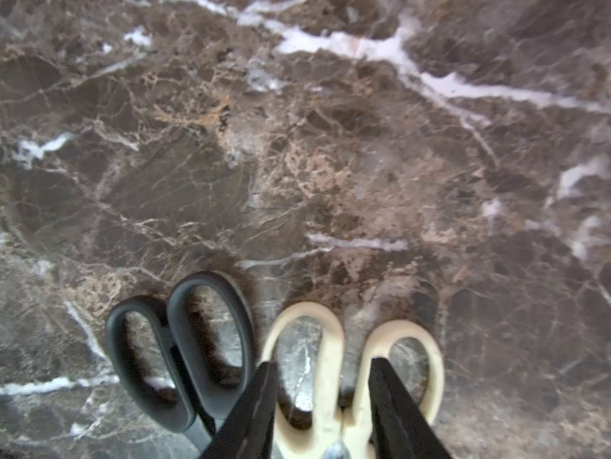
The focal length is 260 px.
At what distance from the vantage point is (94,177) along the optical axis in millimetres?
132

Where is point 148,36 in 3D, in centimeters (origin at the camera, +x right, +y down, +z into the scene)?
(-7.3, -8.4, 12.4)

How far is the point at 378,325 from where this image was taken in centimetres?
12.3

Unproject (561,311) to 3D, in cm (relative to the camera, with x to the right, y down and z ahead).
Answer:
(12.0, 3.6, 11.4)

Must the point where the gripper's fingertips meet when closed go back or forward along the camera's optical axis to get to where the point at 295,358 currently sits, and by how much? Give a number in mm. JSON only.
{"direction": "forward", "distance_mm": 34}

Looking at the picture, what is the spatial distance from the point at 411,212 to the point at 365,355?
6.5 centimetres

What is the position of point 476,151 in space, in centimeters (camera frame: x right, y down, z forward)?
(7.8, -3.3, 11.3)

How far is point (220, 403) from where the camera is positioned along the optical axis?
4.88 inches

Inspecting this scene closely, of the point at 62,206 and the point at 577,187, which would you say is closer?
the point at 577,187

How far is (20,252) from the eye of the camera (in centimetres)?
14.0

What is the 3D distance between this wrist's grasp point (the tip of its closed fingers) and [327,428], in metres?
0.042

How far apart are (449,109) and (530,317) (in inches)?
3.84

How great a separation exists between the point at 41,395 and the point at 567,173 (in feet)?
0.924

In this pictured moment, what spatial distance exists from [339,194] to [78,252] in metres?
0.134

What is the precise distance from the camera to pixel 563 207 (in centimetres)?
11.0

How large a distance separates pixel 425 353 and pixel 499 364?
35mm

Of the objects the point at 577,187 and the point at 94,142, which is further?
the point at 94,142

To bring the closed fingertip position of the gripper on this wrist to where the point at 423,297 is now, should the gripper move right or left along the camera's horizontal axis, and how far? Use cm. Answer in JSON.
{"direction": "right", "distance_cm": 5.1}

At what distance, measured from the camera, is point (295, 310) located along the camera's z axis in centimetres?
11.9

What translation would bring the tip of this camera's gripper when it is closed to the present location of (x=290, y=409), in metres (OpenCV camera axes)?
(-0.013, 0.035, 0.037)

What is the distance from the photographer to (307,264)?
0.409 ft

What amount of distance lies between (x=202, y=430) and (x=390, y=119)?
6.47 inches

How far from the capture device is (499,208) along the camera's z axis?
11.3 cm

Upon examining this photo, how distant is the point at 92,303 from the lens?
0.452ft
